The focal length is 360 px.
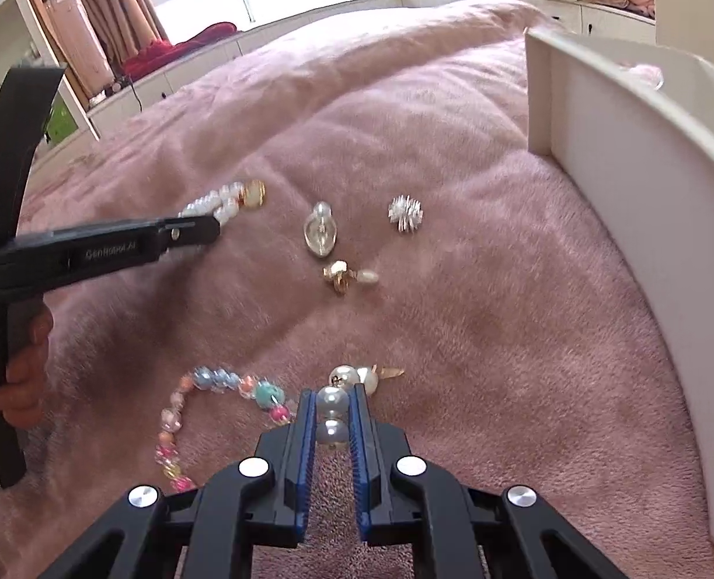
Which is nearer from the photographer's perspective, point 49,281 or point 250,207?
point 49,281

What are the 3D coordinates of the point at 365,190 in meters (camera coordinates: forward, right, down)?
(0.218, 0.006, -0.062)

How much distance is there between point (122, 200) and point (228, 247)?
15.5 cm

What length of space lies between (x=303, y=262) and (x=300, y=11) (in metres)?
1.752

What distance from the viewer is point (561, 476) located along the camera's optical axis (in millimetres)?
109

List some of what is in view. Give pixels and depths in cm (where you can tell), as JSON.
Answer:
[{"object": "spiky silver earring", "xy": [406, 212], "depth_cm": 20.0}, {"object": "silver drop earring", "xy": [319, 227], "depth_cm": 19.9}, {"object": "pearl earring", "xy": [332, 400], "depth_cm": 11.6}, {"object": "colourful bead bracelet", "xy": [217, 385]}, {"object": "gold earring", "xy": [345, 275], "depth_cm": 19.0}, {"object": "white tray", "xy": [684, 245]}]

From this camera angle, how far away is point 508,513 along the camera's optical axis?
0.060m

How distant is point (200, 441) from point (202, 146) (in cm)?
27.0

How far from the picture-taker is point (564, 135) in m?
0.197

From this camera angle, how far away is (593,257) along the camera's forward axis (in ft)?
0.537

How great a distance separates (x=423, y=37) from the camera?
393 mm

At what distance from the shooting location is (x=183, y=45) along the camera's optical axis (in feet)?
3.756

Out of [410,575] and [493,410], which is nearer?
[410,575]

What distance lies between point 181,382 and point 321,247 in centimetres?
10.5

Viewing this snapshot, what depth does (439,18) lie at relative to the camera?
433mm

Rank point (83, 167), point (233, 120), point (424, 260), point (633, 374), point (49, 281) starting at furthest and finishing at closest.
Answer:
1. point (83, 167)
2. point (233, 120)
3. point (424, 260)
4. point (633, 374)
5. point (49, 281)

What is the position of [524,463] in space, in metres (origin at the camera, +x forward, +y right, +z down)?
(0.117, 0.066, 0.066)

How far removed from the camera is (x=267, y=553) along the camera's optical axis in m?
0.111
